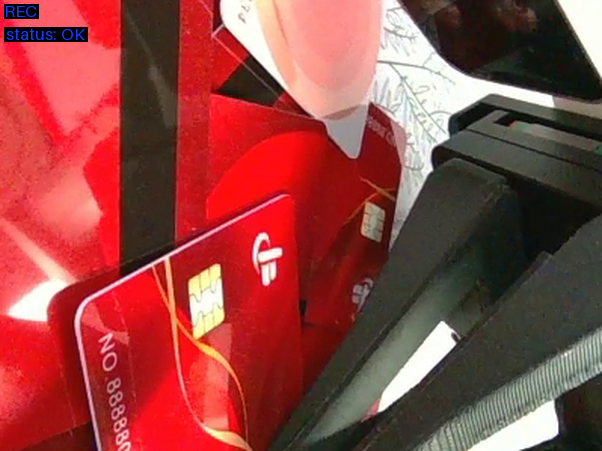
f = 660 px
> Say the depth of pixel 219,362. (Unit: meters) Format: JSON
{"result_m": 0.116}
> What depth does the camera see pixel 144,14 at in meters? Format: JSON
{"result_m": 0.098}
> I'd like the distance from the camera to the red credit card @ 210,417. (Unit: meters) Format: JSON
{"result_m": 0.115}
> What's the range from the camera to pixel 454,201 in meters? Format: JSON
{"result_m": 0.138}
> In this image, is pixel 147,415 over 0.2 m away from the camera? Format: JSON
{"result": false}
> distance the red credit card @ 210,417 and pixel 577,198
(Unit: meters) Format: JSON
{"result_m": 0.078}
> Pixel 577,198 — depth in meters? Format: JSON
{"result_m": 0.123}
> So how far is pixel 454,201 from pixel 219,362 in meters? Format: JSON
{"result_m": 0.060}
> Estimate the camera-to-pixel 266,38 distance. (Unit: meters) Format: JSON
{"result_m": 0.122}
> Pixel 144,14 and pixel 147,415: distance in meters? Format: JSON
{"result_m": 0.062}
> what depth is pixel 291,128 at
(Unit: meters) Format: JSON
{"result_m": 0.130}
